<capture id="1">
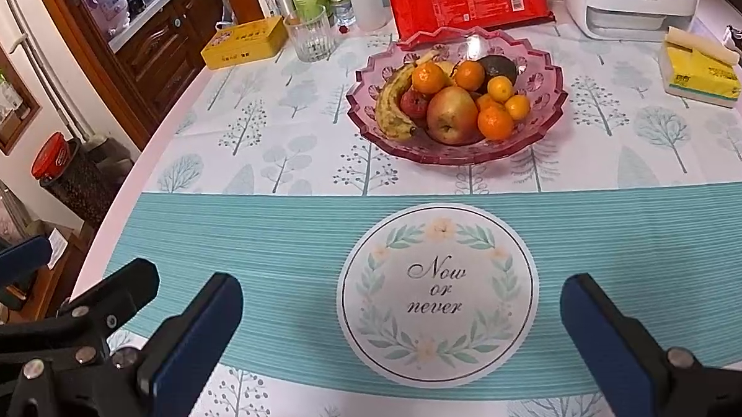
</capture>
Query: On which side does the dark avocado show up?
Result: right
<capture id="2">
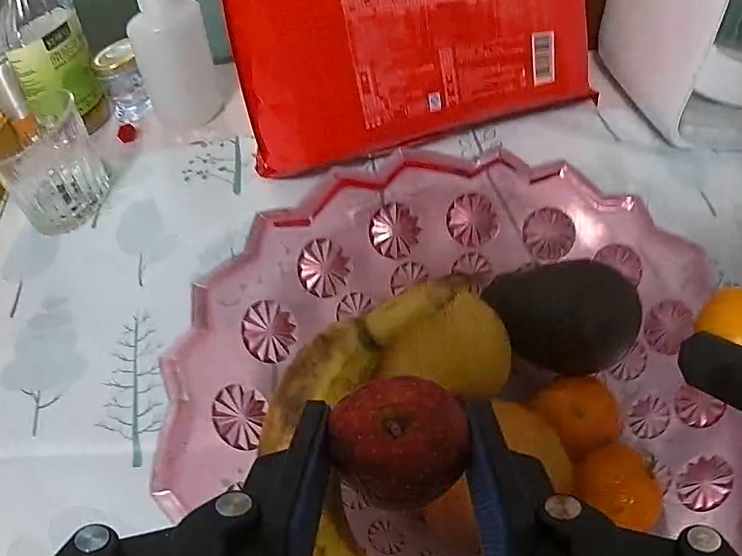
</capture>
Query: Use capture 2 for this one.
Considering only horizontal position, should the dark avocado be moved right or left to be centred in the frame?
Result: left
